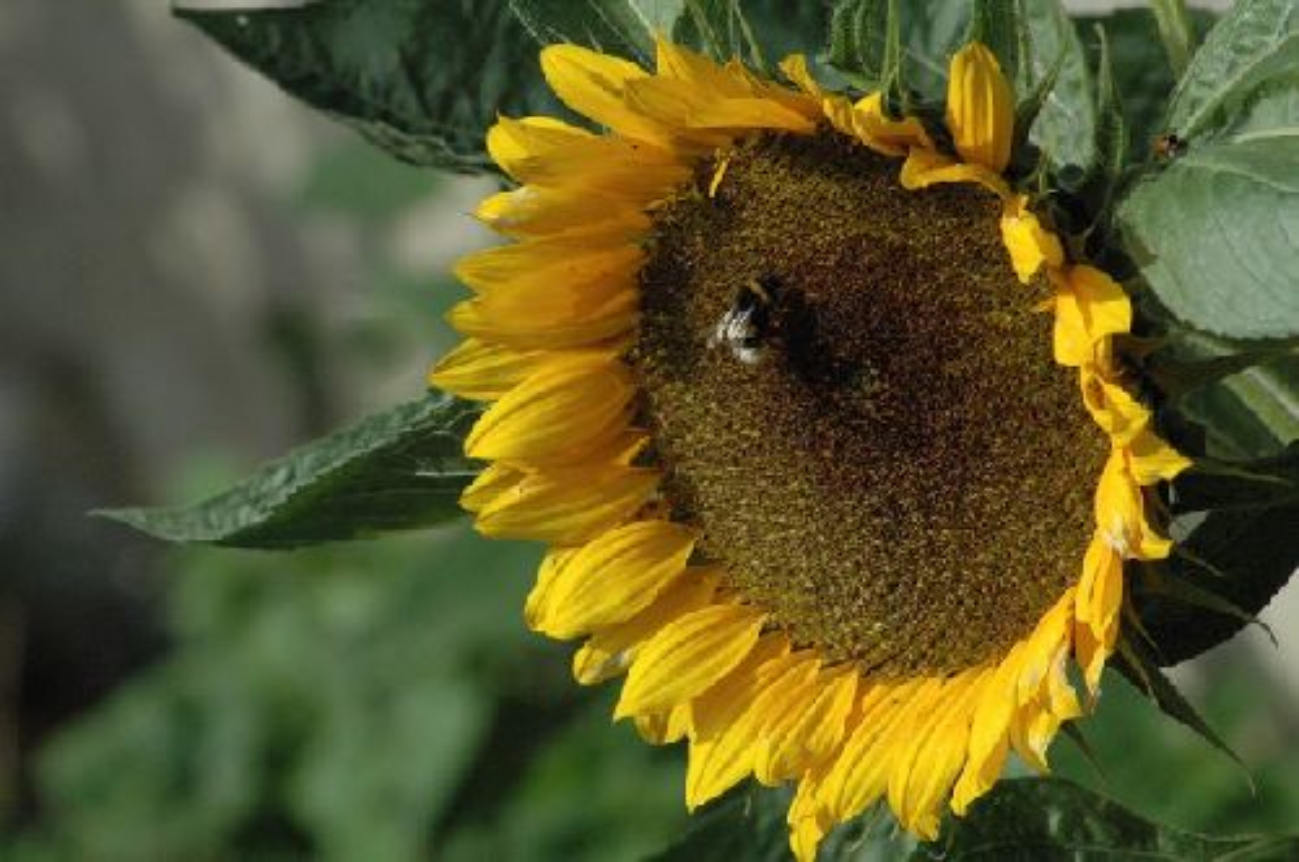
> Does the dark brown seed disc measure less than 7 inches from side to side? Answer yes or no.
Yes.
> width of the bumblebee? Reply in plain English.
It measures about 0.4 inches.
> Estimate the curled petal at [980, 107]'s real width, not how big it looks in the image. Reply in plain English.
It's about 0.5 inches across.
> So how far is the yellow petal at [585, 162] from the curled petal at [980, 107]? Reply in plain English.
Around 3.4 inches.
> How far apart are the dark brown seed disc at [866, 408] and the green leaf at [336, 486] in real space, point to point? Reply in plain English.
4.3 inches
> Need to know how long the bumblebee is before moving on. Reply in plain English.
I make the bumblebee about 0.7 inches.
